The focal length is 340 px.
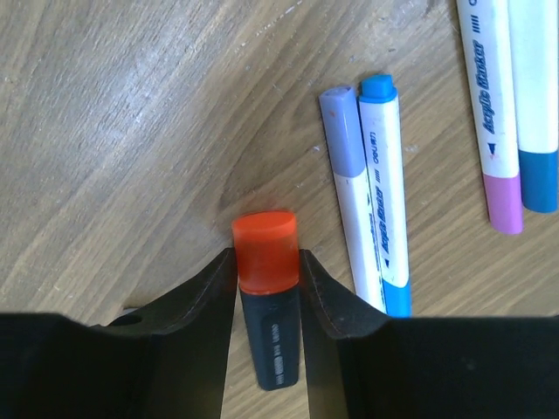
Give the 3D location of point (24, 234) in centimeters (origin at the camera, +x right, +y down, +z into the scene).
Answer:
(-11.0, 0.9, 14.4)

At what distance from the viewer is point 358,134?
120 mm

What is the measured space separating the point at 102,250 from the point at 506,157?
169 millimetres

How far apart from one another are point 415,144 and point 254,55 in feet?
0.226

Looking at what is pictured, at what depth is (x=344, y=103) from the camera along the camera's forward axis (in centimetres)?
11.3

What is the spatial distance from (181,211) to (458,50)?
119 millimetres

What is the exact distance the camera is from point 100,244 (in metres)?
0.149

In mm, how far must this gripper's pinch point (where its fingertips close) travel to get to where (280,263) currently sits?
14

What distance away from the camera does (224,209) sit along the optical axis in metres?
0.143

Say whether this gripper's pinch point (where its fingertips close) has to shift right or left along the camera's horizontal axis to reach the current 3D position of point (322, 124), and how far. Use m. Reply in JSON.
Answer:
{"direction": "right", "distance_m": 0.021}

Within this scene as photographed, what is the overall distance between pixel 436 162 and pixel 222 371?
0.112m

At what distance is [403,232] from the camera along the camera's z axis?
0.143 m

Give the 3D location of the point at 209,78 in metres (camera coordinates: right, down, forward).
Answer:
(-0.025, -0.046, 0.116)

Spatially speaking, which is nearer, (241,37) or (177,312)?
(177,312)

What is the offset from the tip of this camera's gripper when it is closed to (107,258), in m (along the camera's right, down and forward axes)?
(-0.072, 0.002, 0.004)

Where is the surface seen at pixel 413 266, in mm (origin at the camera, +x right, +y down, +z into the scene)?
(64, 26, 166)

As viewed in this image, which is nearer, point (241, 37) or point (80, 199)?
point (241, 37)

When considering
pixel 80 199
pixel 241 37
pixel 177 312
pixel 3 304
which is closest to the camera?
pixel 177 312

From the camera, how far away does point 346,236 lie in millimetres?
150

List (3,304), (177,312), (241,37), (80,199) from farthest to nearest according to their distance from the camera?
(3,304)
(80,199)
(241,37)
(177,312)

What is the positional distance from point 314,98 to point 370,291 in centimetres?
9.3

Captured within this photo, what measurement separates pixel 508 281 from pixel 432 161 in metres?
0.089

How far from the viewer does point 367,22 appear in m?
0.109

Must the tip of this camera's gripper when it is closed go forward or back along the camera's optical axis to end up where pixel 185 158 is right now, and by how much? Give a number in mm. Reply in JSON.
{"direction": "back", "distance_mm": 19}

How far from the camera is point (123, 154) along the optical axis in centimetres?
12.8

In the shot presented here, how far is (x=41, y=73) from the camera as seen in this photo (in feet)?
0.366

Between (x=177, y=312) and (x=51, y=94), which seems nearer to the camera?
(x=177, y=312)
